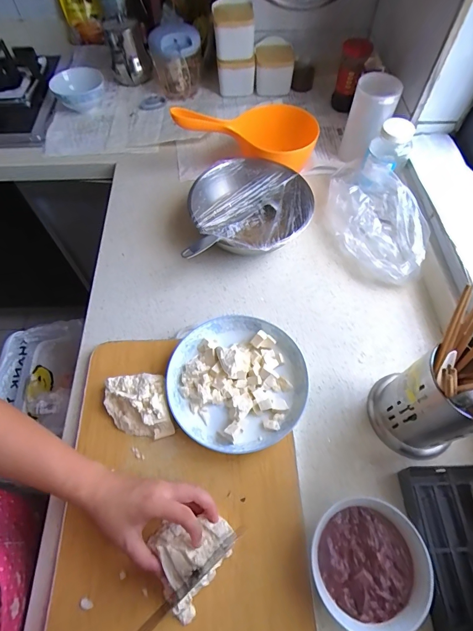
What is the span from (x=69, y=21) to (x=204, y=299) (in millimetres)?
984

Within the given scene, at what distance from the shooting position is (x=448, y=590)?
15.79 inches

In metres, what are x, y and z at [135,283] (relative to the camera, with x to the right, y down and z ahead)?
(-0.182, -0.058, 0.627)

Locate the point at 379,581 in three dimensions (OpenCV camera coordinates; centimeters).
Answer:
(15.5, 28.7, 37.8)

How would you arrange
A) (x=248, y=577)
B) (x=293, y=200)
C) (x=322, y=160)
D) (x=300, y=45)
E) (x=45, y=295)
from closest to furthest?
(x=248, y=577) → (x=293, y=200) → (x=322, y=160) → (x=300, y=45) → (x=45, y=295)

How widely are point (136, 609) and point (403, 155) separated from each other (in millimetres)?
791

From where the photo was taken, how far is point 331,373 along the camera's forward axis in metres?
0.541

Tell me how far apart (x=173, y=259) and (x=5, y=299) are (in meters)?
1.034

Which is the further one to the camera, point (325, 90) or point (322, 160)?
point (325, 90)

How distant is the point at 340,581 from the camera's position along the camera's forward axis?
379 millimetres

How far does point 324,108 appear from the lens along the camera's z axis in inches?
35.02

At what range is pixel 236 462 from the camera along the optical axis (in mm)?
464

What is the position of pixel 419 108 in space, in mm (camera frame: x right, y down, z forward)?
(350, -397, 672)

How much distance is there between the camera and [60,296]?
4.354 ft

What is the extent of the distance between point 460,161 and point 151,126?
68.3 cm

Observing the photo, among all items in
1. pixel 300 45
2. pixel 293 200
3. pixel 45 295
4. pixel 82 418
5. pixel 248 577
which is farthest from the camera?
pixel 45 295

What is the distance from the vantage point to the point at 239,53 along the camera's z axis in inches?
33.80

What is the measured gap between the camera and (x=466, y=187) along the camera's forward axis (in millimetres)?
634

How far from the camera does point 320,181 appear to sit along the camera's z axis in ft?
2.487

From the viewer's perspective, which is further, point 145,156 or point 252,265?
point 145,156

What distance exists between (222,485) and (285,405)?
5.22 inches

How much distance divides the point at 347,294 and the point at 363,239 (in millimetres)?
98

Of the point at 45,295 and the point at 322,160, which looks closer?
the point at 322,160
